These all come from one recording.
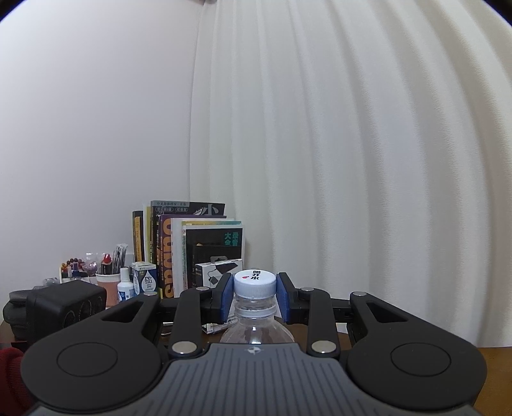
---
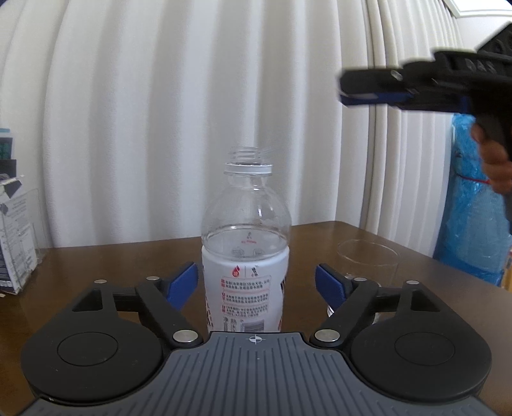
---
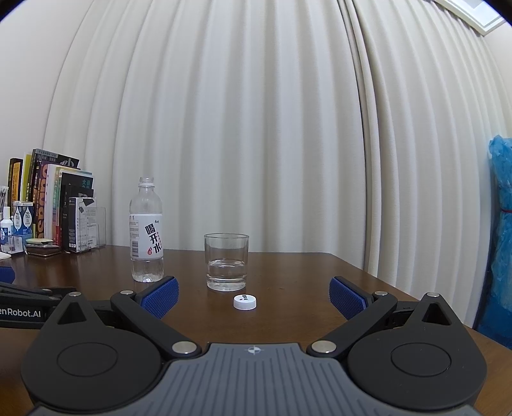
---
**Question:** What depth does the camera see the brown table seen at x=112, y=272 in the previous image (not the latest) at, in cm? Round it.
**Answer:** 32 cm

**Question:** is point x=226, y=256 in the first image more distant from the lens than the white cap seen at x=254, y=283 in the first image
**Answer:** yes

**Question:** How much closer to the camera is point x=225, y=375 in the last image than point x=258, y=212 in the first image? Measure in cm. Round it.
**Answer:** 60 cm

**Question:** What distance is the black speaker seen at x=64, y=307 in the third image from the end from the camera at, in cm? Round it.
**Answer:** 11 cm

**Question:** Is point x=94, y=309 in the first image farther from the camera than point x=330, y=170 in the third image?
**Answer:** no

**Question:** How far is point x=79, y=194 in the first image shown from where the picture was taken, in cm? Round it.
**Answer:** 65 cm

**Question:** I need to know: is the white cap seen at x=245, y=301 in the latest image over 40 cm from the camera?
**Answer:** no

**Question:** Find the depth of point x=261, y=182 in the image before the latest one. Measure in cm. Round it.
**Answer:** 15 cm

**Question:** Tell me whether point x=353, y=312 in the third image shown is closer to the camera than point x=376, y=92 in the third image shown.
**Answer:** yes

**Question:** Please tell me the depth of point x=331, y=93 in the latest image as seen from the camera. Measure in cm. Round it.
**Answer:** 73 cm

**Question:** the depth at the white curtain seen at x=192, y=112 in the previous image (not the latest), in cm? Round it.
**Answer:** 46 cm

